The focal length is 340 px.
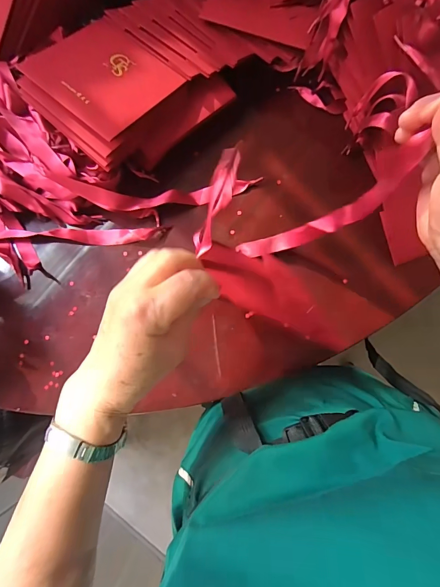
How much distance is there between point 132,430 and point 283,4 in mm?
1287

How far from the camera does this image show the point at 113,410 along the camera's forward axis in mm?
235

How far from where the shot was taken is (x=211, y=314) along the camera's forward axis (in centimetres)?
43.1

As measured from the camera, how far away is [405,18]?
1.133 feet

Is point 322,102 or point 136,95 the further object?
point 322,102

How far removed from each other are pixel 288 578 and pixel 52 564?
6.42 inches

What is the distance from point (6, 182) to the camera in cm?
42.3

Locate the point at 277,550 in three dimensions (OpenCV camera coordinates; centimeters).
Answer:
(3.2, 14.1, 18.5)

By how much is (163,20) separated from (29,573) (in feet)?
1.868

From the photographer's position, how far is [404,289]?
425 millimetres

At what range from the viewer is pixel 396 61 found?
37.2 cm

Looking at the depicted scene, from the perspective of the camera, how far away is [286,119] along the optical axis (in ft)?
1.669

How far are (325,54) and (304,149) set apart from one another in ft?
0.419

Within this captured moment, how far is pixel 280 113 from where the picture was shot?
0.509 metres

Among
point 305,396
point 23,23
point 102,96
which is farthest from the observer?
point 23,23

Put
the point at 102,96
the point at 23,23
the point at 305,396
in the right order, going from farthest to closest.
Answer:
the point at 23,23 > the point at 102,96 > the point at 305,396

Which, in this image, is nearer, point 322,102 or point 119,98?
point 119,98

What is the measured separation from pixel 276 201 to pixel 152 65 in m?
0.224

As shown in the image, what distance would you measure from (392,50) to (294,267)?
0.843 ft

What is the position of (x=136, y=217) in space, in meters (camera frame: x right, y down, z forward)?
(-0.112, -0.102, 0.452)

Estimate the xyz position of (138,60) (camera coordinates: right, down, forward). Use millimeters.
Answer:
(-100, -285, 412)

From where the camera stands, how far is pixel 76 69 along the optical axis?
1.290 ft

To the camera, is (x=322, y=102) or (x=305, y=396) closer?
(x=305, y=396)
